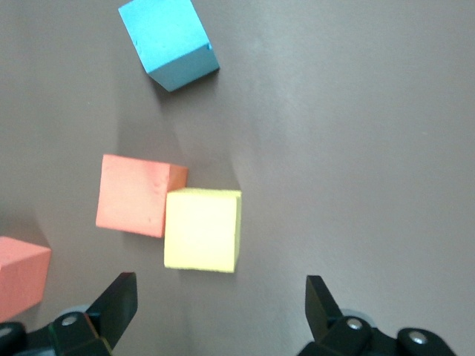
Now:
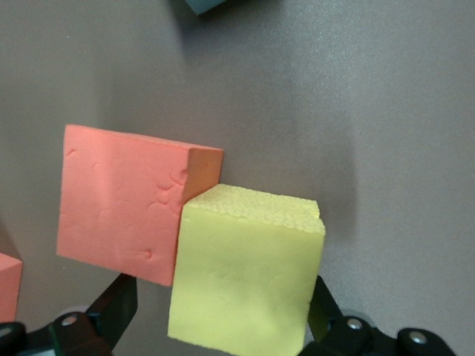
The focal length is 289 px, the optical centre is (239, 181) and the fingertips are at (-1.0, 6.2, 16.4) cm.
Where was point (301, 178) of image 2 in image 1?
[232, 180]
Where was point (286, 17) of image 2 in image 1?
[218, 93]
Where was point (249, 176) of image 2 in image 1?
[203, 181]
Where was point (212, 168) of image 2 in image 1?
[182, 177]
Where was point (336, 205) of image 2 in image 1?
[253, 193]
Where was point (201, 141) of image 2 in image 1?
[174, 163]
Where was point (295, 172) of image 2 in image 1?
[229, 177]
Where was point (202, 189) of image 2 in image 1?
[176, 188]
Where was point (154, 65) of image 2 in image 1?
[144, 119]
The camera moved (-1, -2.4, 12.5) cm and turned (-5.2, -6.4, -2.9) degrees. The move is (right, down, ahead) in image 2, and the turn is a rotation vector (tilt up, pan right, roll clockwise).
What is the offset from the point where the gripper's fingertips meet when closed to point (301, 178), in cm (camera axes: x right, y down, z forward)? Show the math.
Match in image 1: (232, 180)
Lens distortion: small
Corrected for the turn = (232, 180) rotated by (5.2, 6.4, 2.9) degrees = (265, 154)
Shift in x = 265 - 301 = -36 px
Pixels from centre = 265 - 239 = 26 px
Depth = (focal length · move right - pixels from centre · move ahead) / shift = (289 · (-1) - 26 · 12.5) / (-36) = (-289 - 325) / (-36) = -614 / (-36) = 17.1 cm
Right of the camera = (x - centre x) · depth / focal length = (301 - 239) · 17.1 / 289 = 3.7 cm
Down from the camera = (y - centre y) · depth / focal length = (178 - 181) · 17.1 / 289 = -0.2 cm
Offset = (right, down, depth) - fingertips = (3.7, -0.2, 17.1) - (-1.0, 6.2, 16.4) = (4.7, -6.4, 0.7) cm
If I closed now, would that point be between the fingertips? no
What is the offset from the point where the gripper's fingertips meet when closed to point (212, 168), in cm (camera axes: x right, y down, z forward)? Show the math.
Match in image 1: (182, 177)
Lens distortion: small
Corrected for the turn = (182, 177) rotated by (5.2, 6.4, 2.9) degrees = (216, 149)
Shift in y = 149 - 168 = -19 px
Pixels from centre = 149 - 181 = -32 px
Depth = (focal length · move down - pixels from centre · move ahead) / shift = (289 · (-2.4) - (-32) · 12.5) / (-19) = (-693.6 - (-400)) / (-19) = -293.6 / (-19) = 15.5 cm
Right of the camera = (x - centre x) · depth / focal length = (212 - 239) · 15.5 / 289 = -1.4 cm
Down from the camera = (y - centre y) · depth / focal length = (168 - 181) · 15.5 / 289 = -0.7 cm
Offset = (right, down, depth) - fingertips = (-1.4, -0.7, 15.5) - (-1.0, 6.2, 16.4) = (-0.4, -6.9, -0.9) cm
If I closed now, would that point be between the fingertips? no
